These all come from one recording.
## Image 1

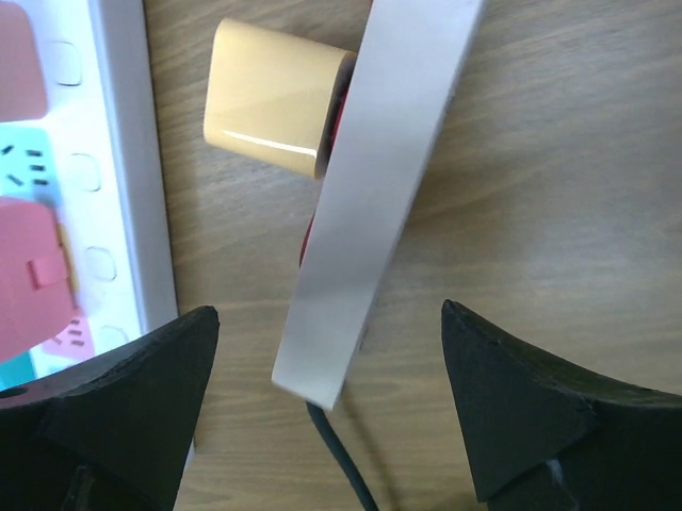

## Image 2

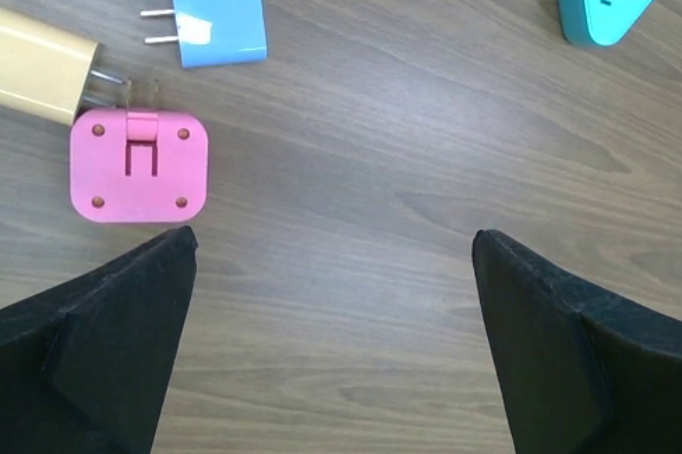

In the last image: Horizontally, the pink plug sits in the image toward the left.
